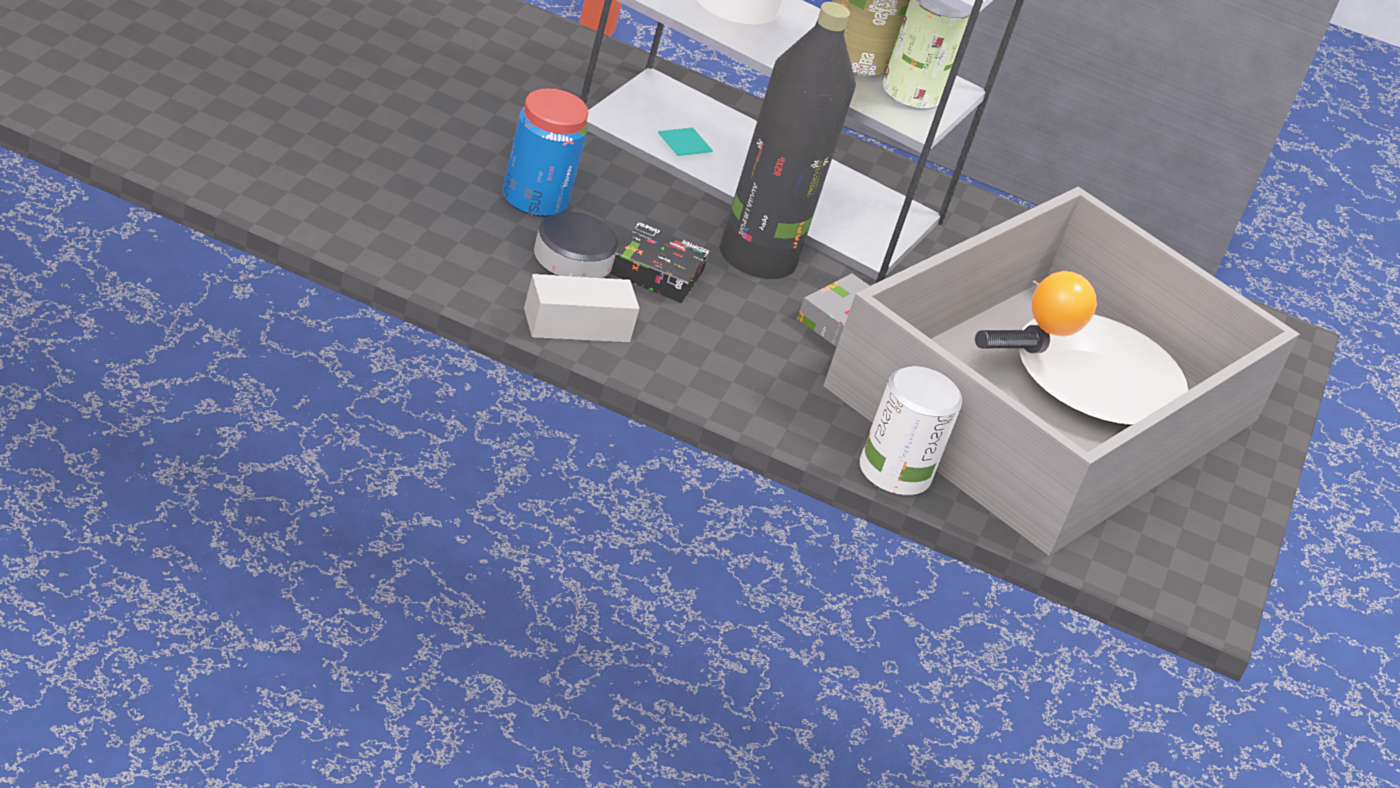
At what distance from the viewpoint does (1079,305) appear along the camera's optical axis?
2.58m

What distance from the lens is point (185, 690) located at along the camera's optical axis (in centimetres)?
307.5

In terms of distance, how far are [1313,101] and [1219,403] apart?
8.865 feet

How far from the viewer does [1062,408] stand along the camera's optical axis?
8.568 feet

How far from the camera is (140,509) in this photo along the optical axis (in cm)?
330.7

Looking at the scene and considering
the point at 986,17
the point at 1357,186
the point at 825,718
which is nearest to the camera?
the point at 825,718

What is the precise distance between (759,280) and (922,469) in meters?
0.35

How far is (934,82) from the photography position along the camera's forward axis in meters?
2.65

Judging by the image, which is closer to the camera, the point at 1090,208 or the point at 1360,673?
the point at 1090,208

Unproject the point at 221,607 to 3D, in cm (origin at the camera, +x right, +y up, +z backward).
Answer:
(-61.8, -27.6, -320.2)

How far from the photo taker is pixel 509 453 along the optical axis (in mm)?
3583

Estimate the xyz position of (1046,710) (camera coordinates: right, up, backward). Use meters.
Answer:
(0.480, -0.438, -3.431)

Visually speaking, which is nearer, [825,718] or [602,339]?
[602,339]

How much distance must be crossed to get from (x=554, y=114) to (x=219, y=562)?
0.97 meters

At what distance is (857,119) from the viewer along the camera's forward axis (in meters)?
2.64

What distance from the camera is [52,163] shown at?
100.79 inches

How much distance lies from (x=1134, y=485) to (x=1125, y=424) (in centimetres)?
14.0
